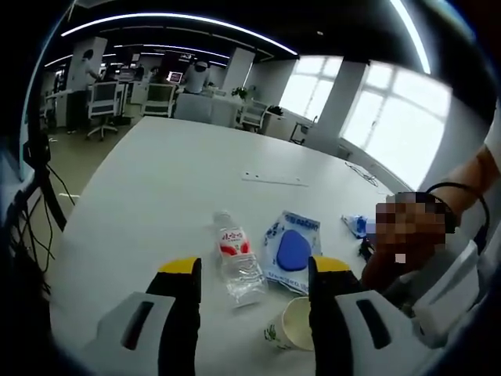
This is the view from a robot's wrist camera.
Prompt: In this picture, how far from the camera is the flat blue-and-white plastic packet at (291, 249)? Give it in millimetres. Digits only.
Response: 314

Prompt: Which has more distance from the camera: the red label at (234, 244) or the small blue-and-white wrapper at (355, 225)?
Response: small blue-and-white wrapper

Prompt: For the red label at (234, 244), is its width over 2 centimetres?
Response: yes

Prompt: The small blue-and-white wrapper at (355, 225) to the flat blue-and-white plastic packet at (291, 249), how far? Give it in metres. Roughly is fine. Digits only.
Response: 0.30

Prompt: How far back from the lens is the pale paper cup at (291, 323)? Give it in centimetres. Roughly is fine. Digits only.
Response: 15

